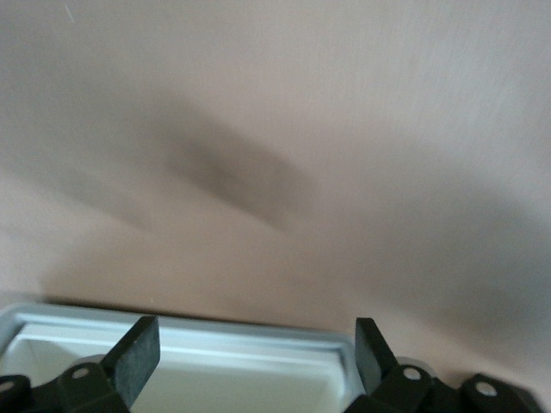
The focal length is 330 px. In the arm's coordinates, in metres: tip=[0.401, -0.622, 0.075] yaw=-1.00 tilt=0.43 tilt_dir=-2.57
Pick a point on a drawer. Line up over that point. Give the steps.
Drawer: at (70, 320)
Going straight down, the gripper lands at: (262, 239)
Error right in the picture ≈ -0.151 m
Error up in the picture ≈ -0.063 m
Picture right, in the arm's axes = (cos(yaw), sin(yaw)) = (cos(-1.00), sin(-1.00)) = (0.540, -0.841)
Picture up, in the arm's axes = (-sin(yaw), cos(yaw)) = (0.841, 0.540)
Move = error right × picture right + error up × picture up = -0.151 × (0.540, -0.841) + (-0.063) × (0.841, 0.540) = (-0.135, 0.093) m
New position = tip + move = (0.401, -0.622) + (-0.135, 0.093) = (0.266, -0.529) m
Distance to move = √((-0.135)² + 0.093²) = 0.164 m
Lined up before moving (within 0.02 m)? 0.164 ≥ 0.02, so no
